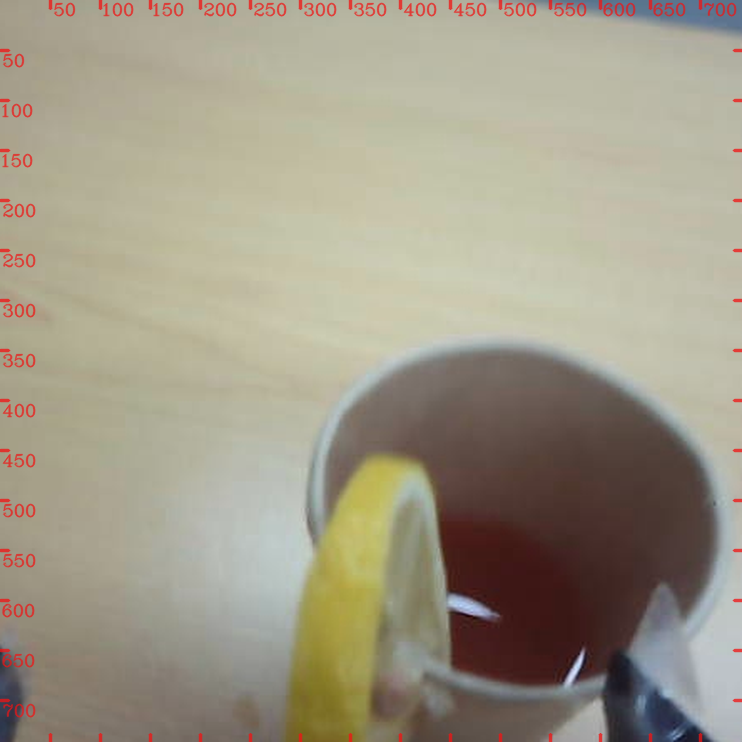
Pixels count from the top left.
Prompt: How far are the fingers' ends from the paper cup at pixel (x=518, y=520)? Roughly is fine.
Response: 10 cm.

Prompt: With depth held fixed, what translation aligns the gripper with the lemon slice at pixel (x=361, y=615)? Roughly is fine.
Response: Right by 1 cm, then up by 1 cm.

